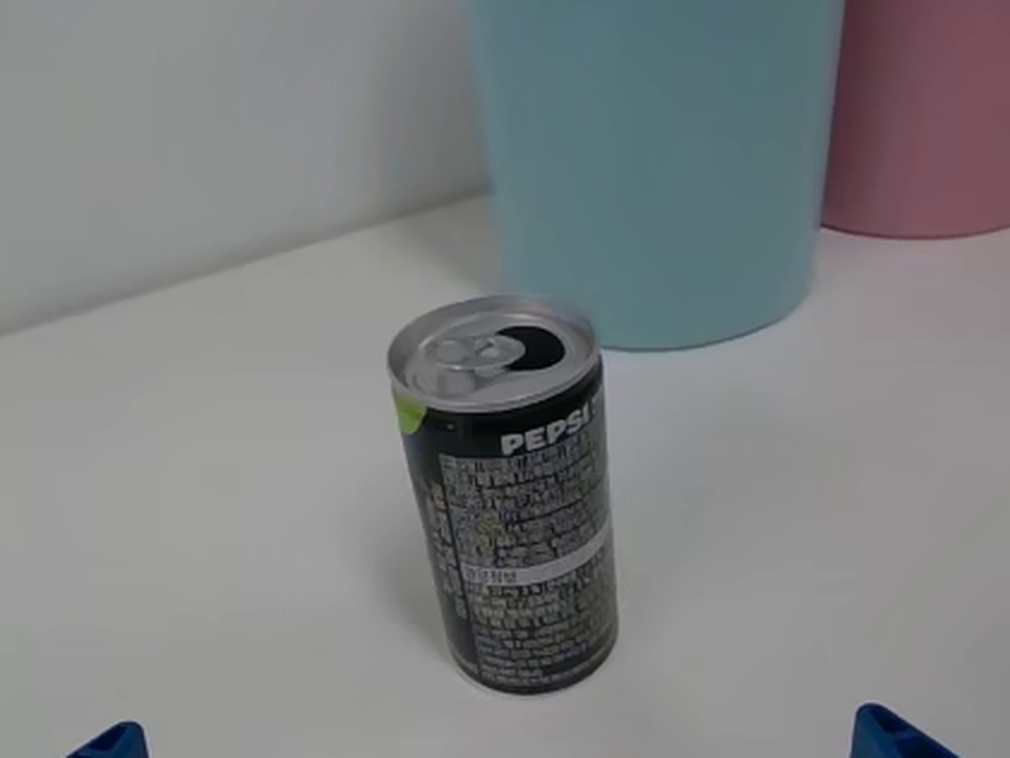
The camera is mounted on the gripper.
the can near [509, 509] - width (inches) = 1.9
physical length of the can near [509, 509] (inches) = 4.4
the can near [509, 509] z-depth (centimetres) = 22.9
